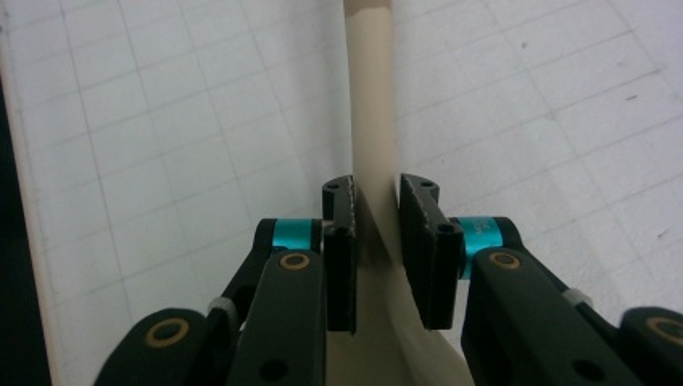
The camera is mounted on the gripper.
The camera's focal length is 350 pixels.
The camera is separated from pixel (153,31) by 14.3 centimeters.
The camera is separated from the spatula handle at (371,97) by 10.7 centimeters.
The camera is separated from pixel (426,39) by 14.0 centimeters.
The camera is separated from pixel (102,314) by 11.5 centimeters.
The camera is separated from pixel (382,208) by 9.8 centimeters.
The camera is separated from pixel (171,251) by 12.0 centimeters.
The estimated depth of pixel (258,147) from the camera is 12.9 centimeters.
